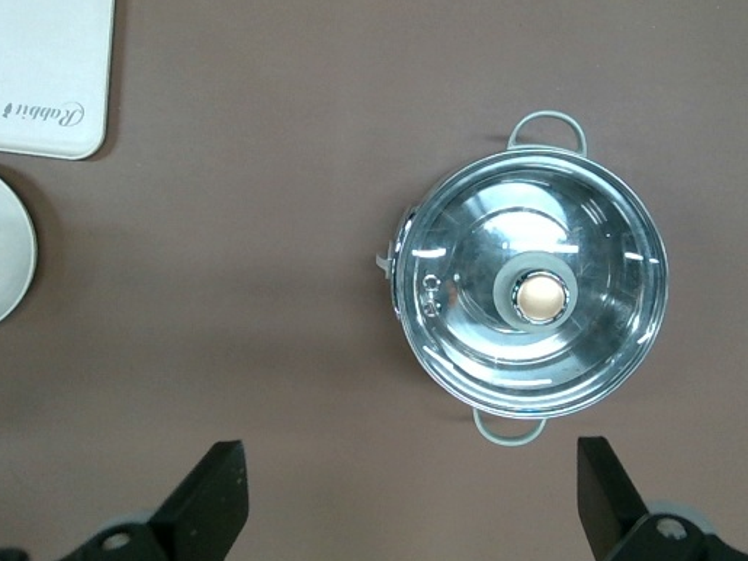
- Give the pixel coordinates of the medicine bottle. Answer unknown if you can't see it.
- unknown
